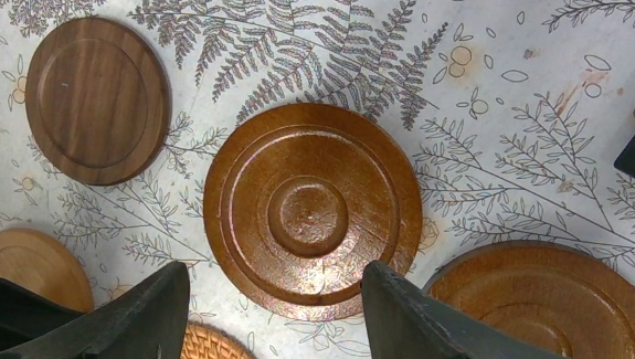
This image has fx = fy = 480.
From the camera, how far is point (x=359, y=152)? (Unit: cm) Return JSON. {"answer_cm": 22.8}
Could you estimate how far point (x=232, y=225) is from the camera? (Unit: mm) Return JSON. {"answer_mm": 245}
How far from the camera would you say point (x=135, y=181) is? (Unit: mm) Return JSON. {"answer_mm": 263}
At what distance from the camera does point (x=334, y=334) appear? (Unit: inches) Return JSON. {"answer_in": 9.9}
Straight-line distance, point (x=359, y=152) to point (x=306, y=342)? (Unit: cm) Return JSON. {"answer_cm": 10.8}
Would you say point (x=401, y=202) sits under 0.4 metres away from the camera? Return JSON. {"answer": true}
